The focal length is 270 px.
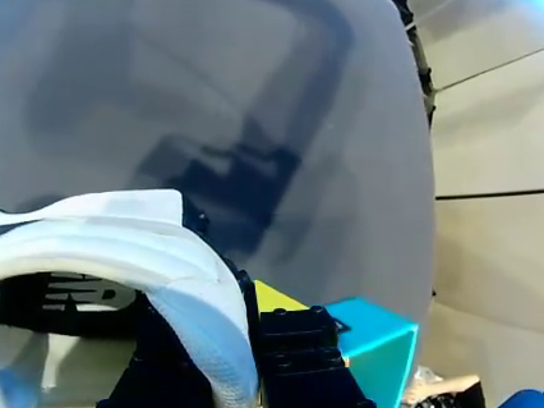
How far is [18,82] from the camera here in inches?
9.32

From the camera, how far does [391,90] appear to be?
18.61 inches

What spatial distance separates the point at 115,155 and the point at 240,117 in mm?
180

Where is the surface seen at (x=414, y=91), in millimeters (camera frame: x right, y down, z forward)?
(324, -236, 501)

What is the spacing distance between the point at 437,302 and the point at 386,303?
135.8 centimetres

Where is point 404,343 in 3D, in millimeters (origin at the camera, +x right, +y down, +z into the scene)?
(192, 199, 314)

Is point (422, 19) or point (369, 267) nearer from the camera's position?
point (369, 267)

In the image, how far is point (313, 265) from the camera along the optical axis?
0.40 metres

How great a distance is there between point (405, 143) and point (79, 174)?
556 millimetres

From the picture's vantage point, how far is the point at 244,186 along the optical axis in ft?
1.19

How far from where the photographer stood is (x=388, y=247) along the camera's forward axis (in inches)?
18.04

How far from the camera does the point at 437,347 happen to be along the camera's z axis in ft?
4.22

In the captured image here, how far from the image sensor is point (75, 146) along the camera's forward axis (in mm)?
281

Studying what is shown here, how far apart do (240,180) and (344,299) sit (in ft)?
0.85

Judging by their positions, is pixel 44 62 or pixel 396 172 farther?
pixel 396 172

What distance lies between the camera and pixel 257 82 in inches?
14.60

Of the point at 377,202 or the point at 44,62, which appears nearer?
the point at 44,62
